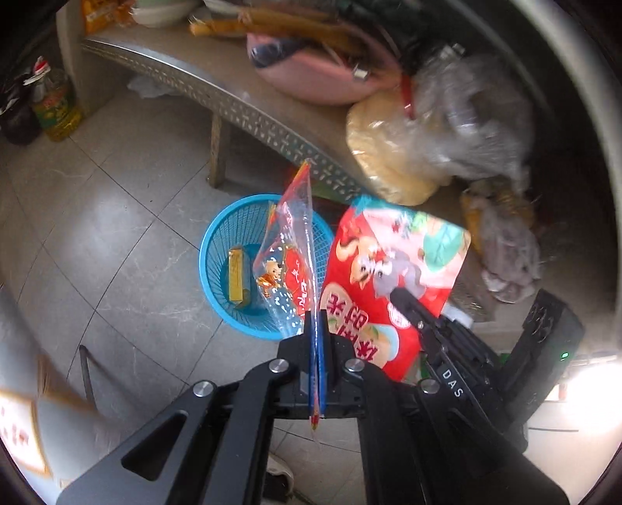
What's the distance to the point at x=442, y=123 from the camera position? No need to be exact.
Approximately 19 centimetres.
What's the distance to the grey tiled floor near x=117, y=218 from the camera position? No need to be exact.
Approximately 47 centimetres.
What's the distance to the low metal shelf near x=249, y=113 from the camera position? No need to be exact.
Approximately 29 centimetres.
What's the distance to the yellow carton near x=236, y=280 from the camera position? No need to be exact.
Approximately 49 centimetres.
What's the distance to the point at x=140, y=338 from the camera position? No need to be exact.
Approximately 44 centimetres.
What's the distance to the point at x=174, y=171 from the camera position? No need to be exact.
Approximately 55 centimetres.
